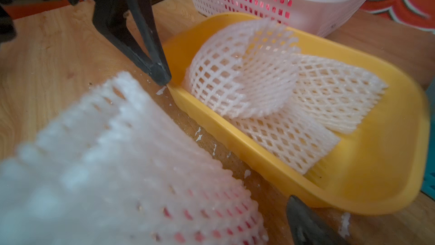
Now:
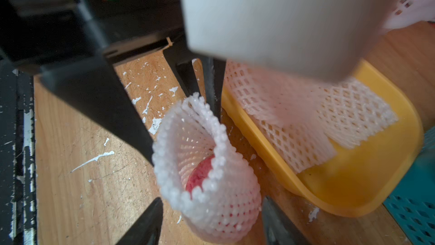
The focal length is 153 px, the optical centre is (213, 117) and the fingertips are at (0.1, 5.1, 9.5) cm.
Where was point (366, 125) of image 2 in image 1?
[358, 98]
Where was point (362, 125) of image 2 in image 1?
[354, 98]
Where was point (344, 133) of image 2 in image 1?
[339, 113]
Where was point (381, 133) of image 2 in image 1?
[380, 101]
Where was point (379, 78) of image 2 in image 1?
[348, 51]
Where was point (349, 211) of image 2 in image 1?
[384, 205]
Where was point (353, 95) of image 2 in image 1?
[331, 71]
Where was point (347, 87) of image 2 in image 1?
[322, 66]
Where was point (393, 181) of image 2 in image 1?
[420, 156]
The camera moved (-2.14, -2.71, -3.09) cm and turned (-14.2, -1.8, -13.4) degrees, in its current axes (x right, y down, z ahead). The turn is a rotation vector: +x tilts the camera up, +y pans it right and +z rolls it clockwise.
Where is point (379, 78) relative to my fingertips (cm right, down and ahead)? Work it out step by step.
In image 1: (348, 51)
Lens distortion: small
With the camera's turn undone = (348, 51) rotated by (14.2, 1.8, 13.4) degrees = (393, 39)
Parallax in y = 39 - 78 = -39 px
Pixels from centre = 39 - 117 = -78 px
Depth = (focal length · move down - pixels from centre · move ahead) / parallax = (153 · (-2.71) - (-78) · (-3.09)) / (-39) = (-414.63 - 241.02) / (-39) = -655.65 / (-39) = 16.8 cm
Right of the camera ≈ 18.4 cm
Down from the camera ≈ -3.9 cm
Offset = (right, down, depth) - fingertips = (18.4, -3.9, 16.8) - (0.1, 5.1, 9.5) = (18.3, -9.0, 7.3) cm
Would closing now pinch that exact spot? no
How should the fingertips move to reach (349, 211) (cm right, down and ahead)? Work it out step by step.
In image 1: (384, 205)
Lens distortion: small, but non-square pixels can throw off triangulation
Depth ≈ 12.5 cm
Right of the camera ≈ 11.2 cm
Down from the camera ≈ 7.2 cm
Offset = (right, down, depth) - fingertips = (11.2, 7.2, 12.5) - (0.1, 5.1, 9.5) = (11.1, 2.1, 3.0) cm
Would closing now pinch that exact spot? no
